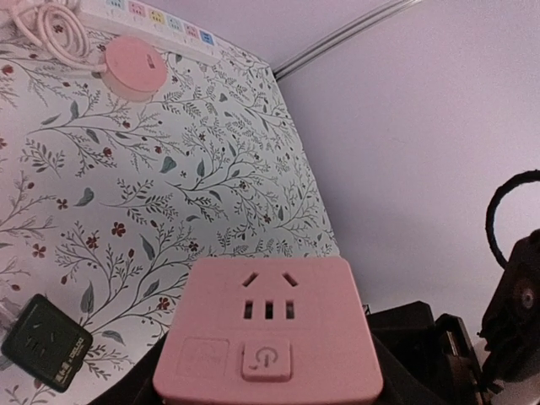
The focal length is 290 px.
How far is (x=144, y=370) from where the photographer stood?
6.3 centimetres

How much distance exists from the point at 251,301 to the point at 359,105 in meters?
0.745

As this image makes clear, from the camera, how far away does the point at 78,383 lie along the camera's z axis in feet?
0.607

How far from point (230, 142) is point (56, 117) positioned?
0.992 ft

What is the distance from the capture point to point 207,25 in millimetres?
561

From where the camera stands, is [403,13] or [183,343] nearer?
[183,343]

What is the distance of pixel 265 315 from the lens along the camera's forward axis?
0.081 metres

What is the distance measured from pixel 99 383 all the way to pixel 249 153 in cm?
44.3

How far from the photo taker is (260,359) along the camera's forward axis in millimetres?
65

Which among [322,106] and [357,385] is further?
[322,106]

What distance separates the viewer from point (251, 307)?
8.4 cm

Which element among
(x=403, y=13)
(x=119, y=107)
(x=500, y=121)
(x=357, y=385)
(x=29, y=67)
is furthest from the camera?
(x=403, y=13)

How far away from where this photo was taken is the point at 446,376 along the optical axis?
10.6 cm

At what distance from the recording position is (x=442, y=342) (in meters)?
0.129

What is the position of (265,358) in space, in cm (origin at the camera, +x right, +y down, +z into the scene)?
(0.0, 4.1, 6.6)

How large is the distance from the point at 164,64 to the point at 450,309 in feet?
2.737

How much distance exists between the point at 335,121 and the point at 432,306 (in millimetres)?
571

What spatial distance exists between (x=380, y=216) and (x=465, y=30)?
0.558 metres

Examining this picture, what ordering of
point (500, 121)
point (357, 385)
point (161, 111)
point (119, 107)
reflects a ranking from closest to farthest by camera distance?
point (357, 385) < point (119, 107) < point (161, 111) < point (500, 121)

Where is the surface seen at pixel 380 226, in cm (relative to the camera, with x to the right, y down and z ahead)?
(29.7, 7.4, 71.6)

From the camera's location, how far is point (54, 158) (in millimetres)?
243

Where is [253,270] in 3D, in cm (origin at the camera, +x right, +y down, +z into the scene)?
(-0.5, 2.6, 10.0)

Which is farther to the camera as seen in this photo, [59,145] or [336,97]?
[336,97]
